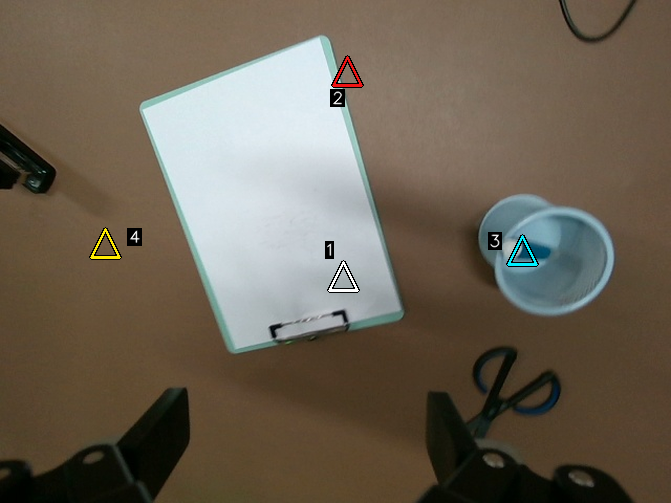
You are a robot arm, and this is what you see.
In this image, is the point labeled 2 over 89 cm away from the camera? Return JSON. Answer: {"answer": false}
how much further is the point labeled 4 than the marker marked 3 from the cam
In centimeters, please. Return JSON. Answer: {"answer_cm": 16.1}
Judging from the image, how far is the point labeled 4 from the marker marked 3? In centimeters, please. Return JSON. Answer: {"answer_cm": 46.9}
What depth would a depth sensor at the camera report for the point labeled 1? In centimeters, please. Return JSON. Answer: {"answer_cm": 45.6}
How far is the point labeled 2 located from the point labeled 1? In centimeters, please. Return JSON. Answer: {"answer_cm": 21.4}
